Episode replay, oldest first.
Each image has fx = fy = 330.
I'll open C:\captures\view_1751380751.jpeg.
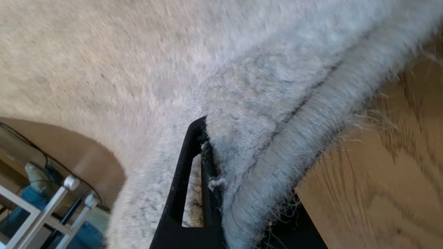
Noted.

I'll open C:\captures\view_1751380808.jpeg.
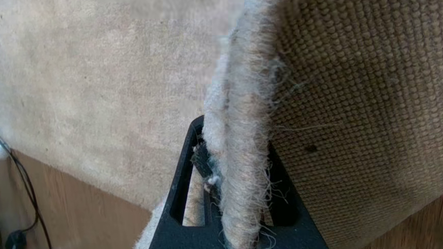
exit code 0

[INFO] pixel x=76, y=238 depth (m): 0.729
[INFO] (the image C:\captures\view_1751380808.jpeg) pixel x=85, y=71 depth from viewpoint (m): 0.540
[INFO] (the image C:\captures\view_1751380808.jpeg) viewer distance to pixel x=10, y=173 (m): 0.924
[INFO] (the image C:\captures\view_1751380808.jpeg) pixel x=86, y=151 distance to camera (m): 0.596
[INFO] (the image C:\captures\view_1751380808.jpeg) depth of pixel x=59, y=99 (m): 0.621
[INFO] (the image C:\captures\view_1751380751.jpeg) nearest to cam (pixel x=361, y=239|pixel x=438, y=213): pixel x=438, y=213
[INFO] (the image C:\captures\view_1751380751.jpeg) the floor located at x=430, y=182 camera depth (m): 0.253
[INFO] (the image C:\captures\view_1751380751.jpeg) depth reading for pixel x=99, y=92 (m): 0.412
